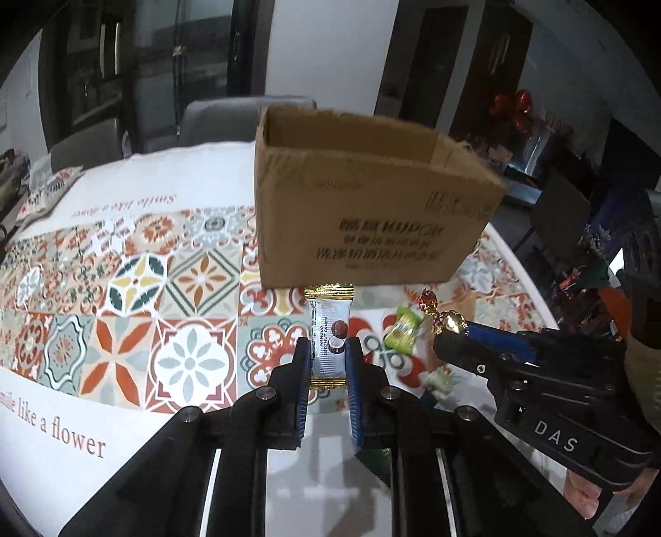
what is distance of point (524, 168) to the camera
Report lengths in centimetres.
Approx. 227.1 centimetres.

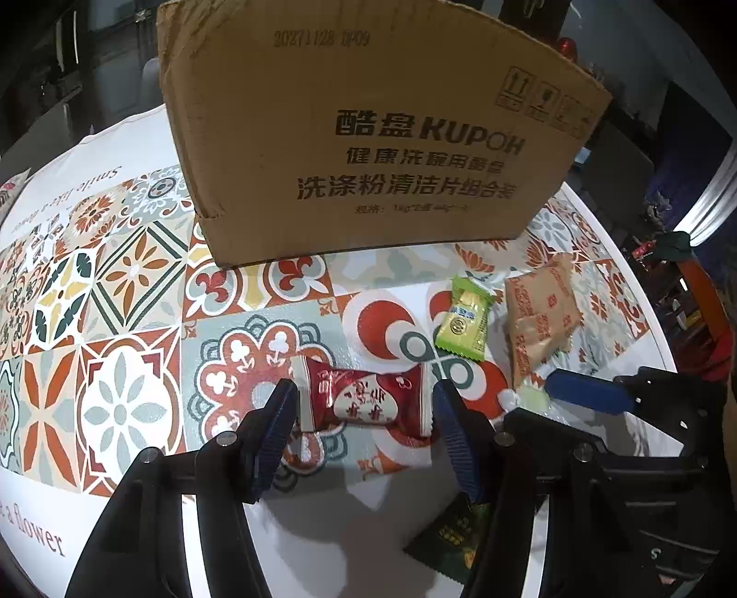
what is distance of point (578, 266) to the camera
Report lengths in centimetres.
Approx. 21.7 centimetres.

